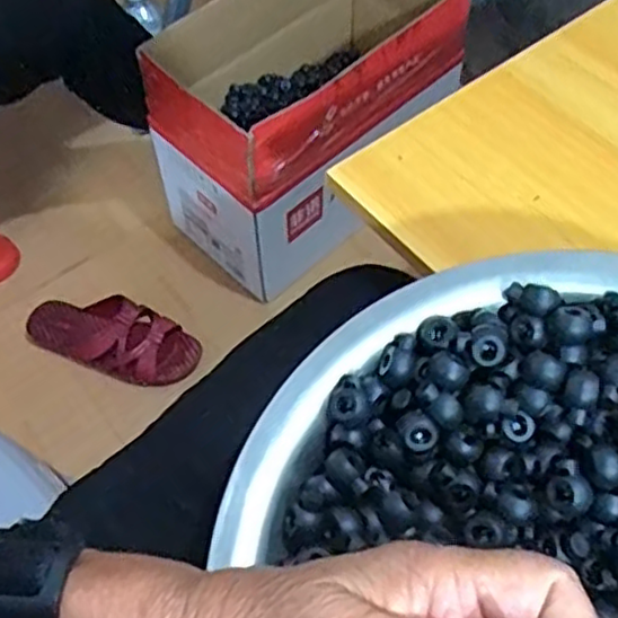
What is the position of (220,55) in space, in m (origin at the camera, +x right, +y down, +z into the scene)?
(-0.117, -0.335, 1.002)

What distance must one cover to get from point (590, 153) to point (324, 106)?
1.344 ft

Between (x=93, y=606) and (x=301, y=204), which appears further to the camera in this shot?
(x=301, y=204)

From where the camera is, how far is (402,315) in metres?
0.366

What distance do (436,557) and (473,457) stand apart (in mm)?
87

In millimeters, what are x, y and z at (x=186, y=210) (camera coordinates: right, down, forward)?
(-171, -138, 1062)

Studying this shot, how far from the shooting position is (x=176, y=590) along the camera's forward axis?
0.260m

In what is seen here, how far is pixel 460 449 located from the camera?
0.333m

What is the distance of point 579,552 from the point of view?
308 mm

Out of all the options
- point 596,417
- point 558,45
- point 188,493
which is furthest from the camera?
point 558,45

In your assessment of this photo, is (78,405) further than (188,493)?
Yes

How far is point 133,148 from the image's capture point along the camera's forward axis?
1252mm

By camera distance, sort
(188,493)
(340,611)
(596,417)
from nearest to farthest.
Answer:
1. (340,611)
2. (596,417)
3. (188,493)

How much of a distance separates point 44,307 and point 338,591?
87.7 cm

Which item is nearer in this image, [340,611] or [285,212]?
[340,611]

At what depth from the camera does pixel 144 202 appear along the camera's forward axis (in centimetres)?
118.3

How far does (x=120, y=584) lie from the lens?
261 mm

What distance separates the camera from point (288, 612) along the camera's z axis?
0.239 m

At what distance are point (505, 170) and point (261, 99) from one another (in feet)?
1.963

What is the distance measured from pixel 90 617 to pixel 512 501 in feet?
0.565

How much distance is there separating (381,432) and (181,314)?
0.724 meters

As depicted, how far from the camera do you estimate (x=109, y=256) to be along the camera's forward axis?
1101 mm

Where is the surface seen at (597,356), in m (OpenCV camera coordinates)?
(0.125, 0.021, 0.332)
